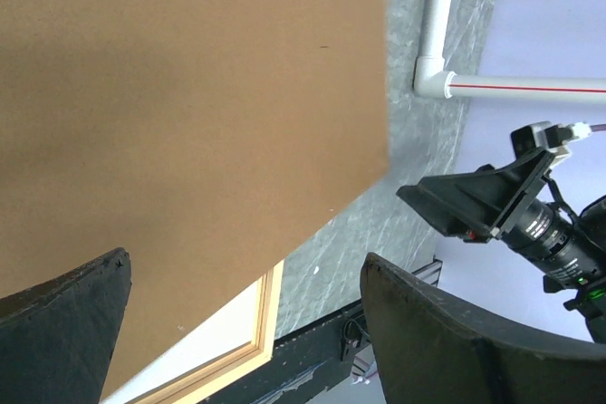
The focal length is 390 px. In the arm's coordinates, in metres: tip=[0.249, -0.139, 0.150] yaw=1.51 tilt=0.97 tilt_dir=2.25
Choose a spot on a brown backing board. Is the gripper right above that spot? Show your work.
Brown backing board: at (156, 123)
Where the gripper would land: (85, 193)
Offset right in the image ≈ 0.047 m
Offset up in the image ≈ 0.041 m
Image right, in the arm's axes = (cos(yaw), sin(yaw)) = (cos(1.51), sin(1.51)) = (0.061, 0.998)
Image up, in the arm's axes = (-sin(yaw), cos(yaw)) = (-0.998, 0.061)
Move = offset right * image right + offset up * image up = 0.047 * (0.061, 0.998) + 0.041 * (-0.998, 0.061) = (-0.038, 0.049) m
Target = tip + move = (0.249, -0.139) + (-0.038, 0.049) = (0.211, -0.090) m
Length of the move = sqrt((-0.038)^2 + 0.049^2) = 0.062 m
Lined up (within 0.02 m)? 0.062 >= 0.02, so no
